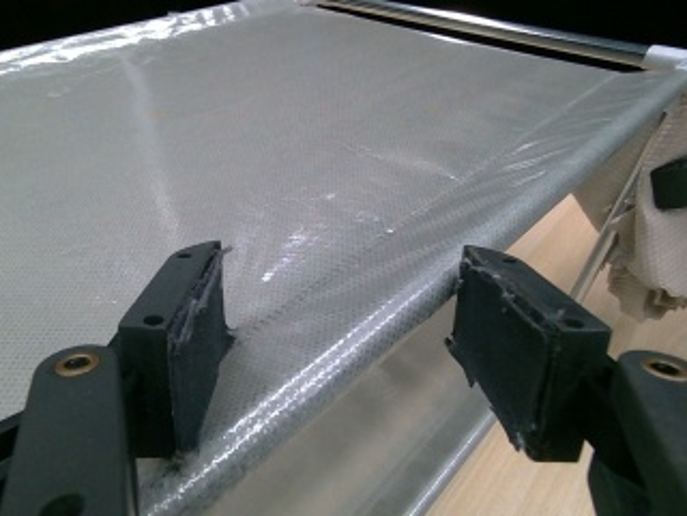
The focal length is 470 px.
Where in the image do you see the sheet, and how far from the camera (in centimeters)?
(61, 162), 21.0 centimeters

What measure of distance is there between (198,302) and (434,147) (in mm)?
167

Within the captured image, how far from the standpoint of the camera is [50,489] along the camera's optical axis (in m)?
0.046

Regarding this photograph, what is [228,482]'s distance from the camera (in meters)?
0.073

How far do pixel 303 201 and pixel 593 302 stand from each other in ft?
0.953

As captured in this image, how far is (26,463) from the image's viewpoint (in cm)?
4.8

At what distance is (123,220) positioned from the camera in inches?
7.04

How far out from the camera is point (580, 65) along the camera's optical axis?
11.73 inches

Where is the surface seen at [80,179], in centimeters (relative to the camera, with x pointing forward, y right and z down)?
(19.9, -11.8, -3.5)

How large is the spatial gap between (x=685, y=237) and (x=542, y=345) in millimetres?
258

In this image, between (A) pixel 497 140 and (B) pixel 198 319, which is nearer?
(B) pixel 198 319

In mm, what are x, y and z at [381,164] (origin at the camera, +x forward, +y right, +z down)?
(212, 16, -42)

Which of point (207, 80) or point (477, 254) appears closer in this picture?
point (477, 254)

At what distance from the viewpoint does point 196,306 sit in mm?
81

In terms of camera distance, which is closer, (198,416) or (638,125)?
(198,416)

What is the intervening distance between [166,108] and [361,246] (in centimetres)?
15.8

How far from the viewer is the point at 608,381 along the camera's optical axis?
0.076 meters

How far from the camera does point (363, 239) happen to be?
0.559 ft
